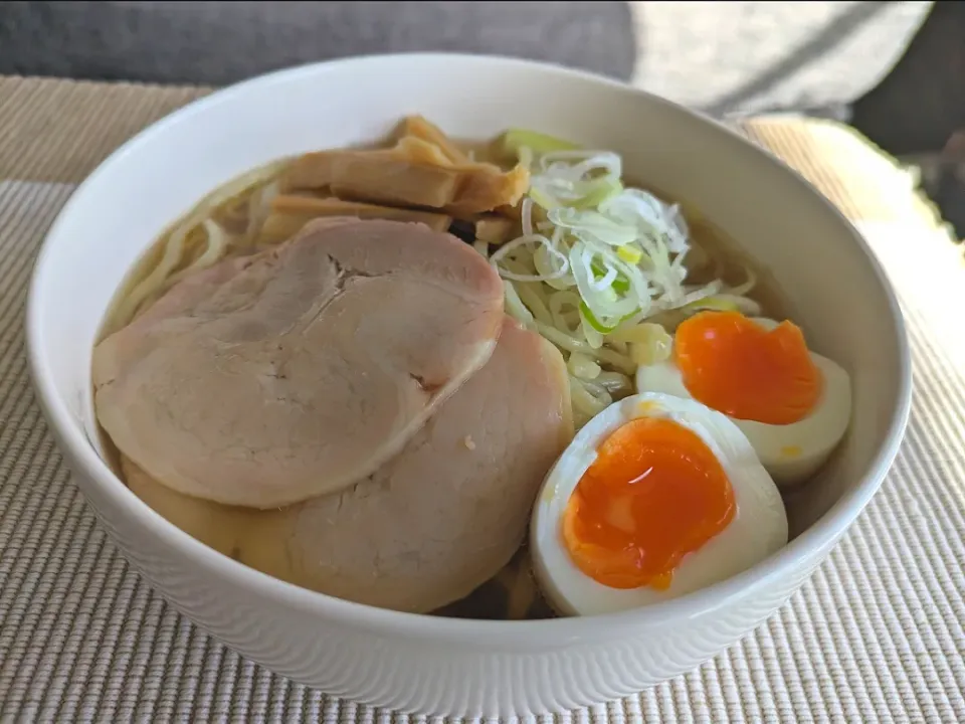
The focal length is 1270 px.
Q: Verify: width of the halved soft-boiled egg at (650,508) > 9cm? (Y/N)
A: N.
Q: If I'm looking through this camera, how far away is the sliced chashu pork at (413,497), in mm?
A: 251mm or so.
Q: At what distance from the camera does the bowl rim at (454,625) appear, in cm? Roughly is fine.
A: It's roughly 21cm from the lens.
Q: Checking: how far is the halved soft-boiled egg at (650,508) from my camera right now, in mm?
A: About 258mm.
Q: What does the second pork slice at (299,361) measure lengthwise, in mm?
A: I'd say 89mm.
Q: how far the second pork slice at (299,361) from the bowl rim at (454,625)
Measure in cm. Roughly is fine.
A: They're about 8cm apart.
